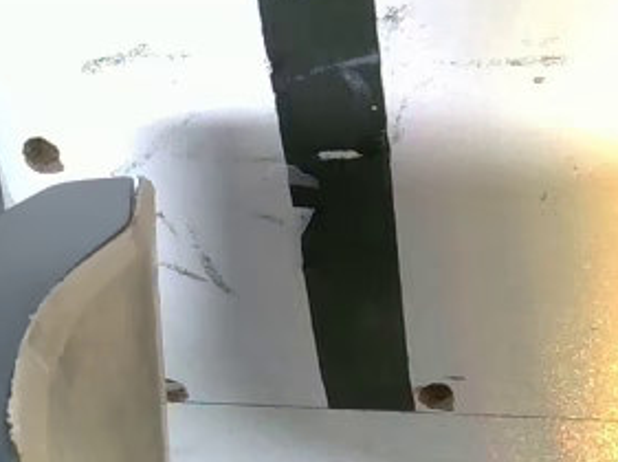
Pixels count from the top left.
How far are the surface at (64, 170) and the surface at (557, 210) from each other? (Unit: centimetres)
Approx. 9.9 centimetres.
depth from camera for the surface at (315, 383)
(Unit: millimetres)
Approx. 206 millimetres.
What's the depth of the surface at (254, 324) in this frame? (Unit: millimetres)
Approx. 199 millimetres.
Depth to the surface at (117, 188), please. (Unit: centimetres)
Approx. 11.0 centimetres.
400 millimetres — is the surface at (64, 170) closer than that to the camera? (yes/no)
Yes.
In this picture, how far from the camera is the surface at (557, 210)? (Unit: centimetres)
Approx. 17.3 centimetres.
